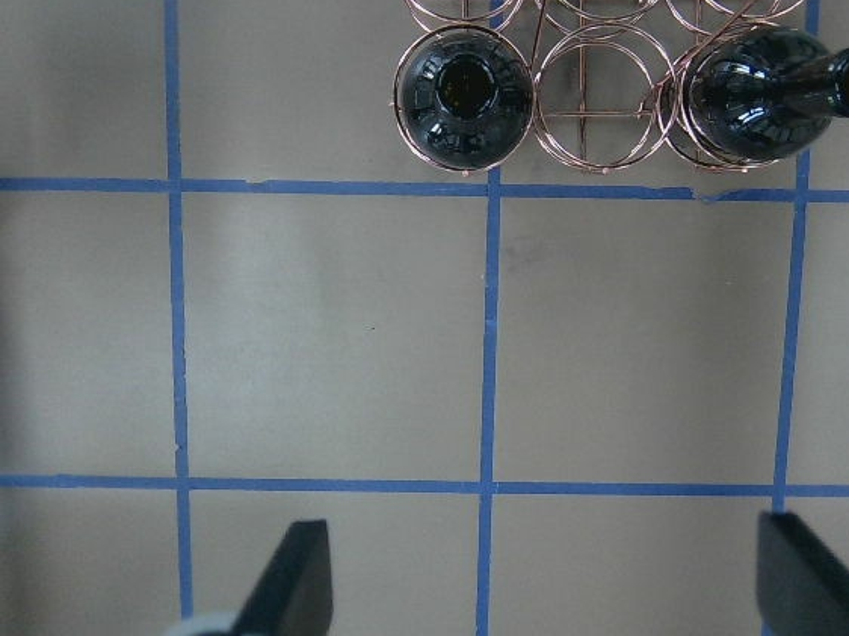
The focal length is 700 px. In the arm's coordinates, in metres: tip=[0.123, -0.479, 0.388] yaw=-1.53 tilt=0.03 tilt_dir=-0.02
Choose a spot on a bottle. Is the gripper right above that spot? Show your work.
Bottle: pixel (771, 88)
Where the gripper would land: (503, 316)
Gap right in the image ~ 0.131 m
Gap up in the image ~ 0.136 m
Image right, in the arm's axes = (cos(yaw), sin(yaw)) = (cos(-1.53), sin(-1.53)) = (0.041, -0.999)
Image up, in the arm's axes = (-sin(yaw), cos(yaw)) = (0.999, 0.041)
Move = gap right * image right + gap up * image up = 0.131 * (0.041, -0.999) + 0.136 * (0.999, 0.041) = (0.141, -0.125) m
Goal = tip + move = (0.123, -0.479) + (0.141, -0.125) = (0.264, -0.604) m
Distance to move = sqrt(0.141**2 + (-0.125)**2) = 0.188 m
Lined up (within 0.02 m)? 0.188 >= 0.02, so no
